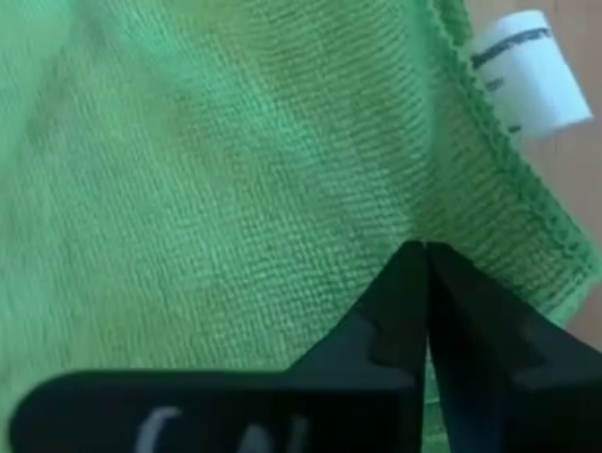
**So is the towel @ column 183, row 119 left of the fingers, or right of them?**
That's left.

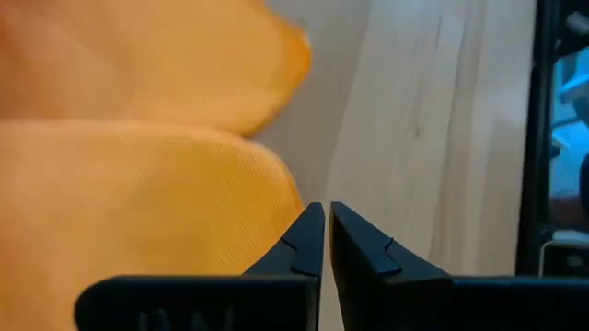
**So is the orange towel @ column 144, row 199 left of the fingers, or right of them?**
That's left.

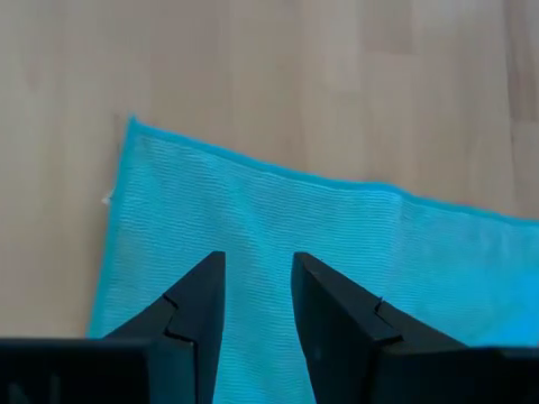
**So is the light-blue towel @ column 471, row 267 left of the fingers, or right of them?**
That's right.

